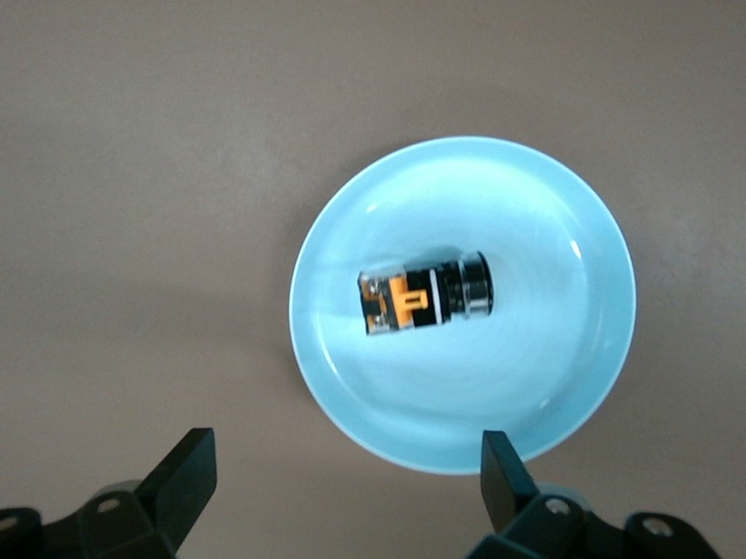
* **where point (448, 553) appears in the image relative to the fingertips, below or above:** below
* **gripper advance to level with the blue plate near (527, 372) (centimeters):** 10
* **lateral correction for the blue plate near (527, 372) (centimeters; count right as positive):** 10
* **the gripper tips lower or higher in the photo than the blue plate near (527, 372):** lower
